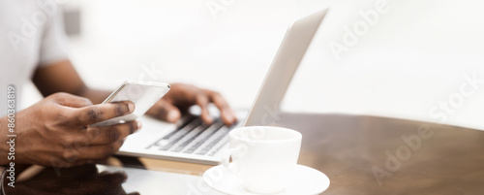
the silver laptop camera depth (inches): 47.1
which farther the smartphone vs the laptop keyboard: laptop keyboard
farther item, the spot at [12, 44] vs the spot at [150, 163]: spot at [12, 44]
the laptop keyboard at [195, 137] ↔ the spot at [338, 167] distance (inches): 9.4
